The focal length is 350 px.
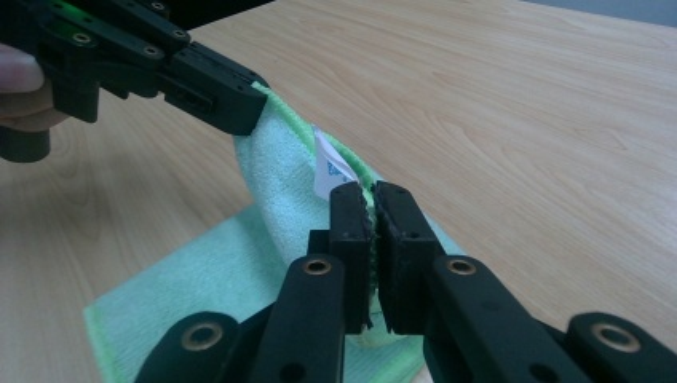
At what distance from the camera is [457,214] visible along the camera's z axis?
195mm

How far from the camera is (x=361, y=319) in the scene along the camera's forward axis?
0.260 ft

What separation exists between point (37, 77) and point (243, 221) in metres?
0.114

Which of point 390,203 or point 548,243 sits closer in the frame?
point 390,203

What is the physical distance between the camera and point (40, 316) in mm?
176

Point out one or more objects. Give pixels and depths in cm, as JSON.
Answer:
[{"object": "white label", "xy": [326, 169], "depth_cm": 10.2}]

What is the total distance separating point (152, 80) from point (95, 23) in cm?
2.9

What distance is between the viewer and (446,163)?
0.742 ft

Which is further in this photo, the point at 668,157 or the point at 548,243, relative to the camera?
the point at 668,157

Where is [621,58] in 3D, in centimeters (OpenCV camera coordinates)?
(24.8, -11.7, 29.9)

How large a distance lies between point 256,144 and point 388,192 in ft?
0.243

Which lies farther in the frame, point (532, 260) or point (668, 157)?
point (668, 157)

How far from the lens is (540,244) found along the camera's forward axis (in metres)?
0.176

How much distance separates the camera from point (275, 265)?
18.3 centimetres

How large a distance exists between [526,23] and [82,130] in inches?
17.86

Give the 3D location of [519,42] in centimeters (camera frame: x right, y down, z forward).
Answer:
(18.1, -14.9, 34.0)

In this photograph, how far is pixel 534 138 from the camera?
0.235m

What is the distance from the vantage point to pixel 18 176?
0.265 meters
